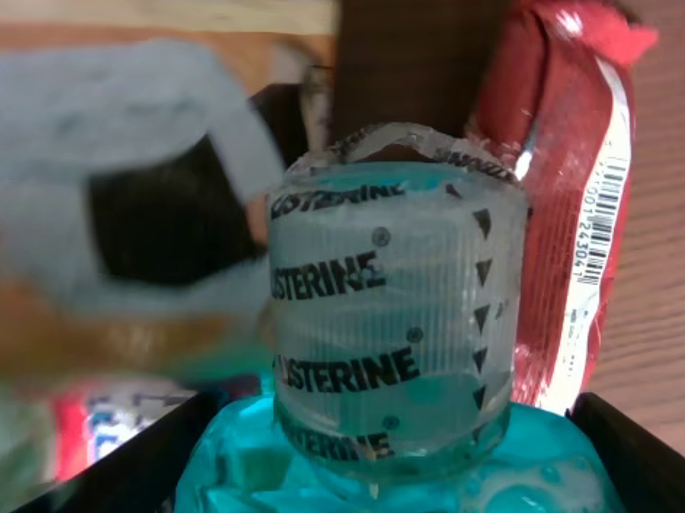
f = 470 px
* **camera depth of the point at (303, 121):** 0.108 metres
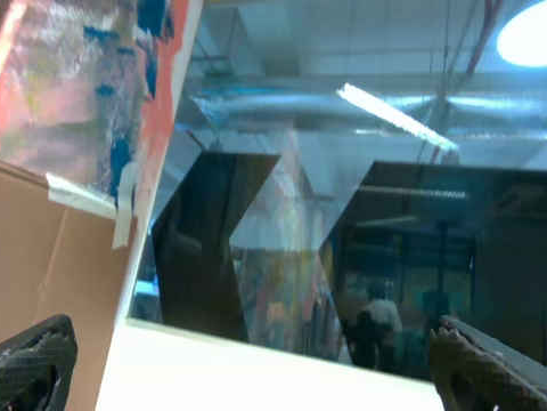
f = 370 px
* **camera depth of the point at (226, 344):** 0.758 metres
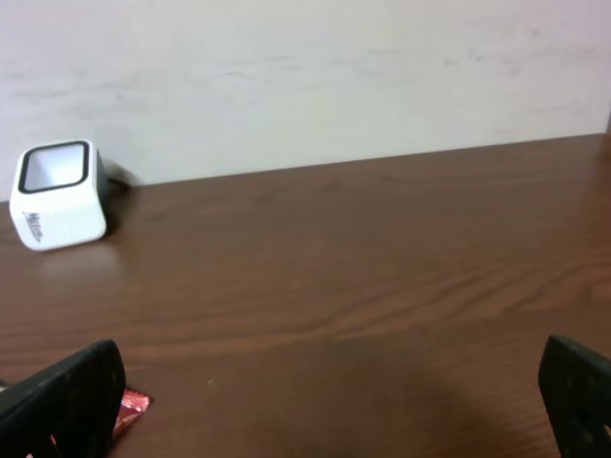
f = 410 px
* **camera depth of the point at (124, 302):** 0.375 metres
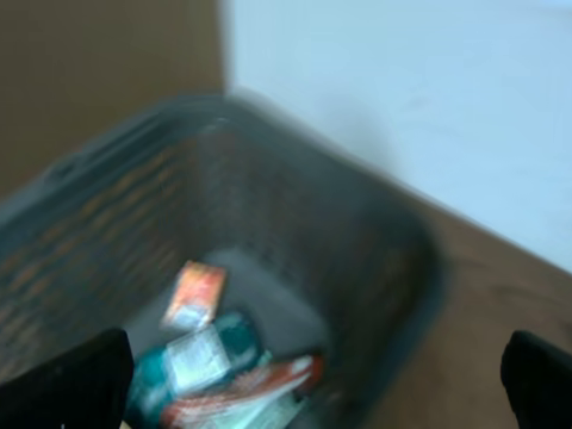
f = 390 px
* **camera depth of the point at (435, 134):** 0.571 metres
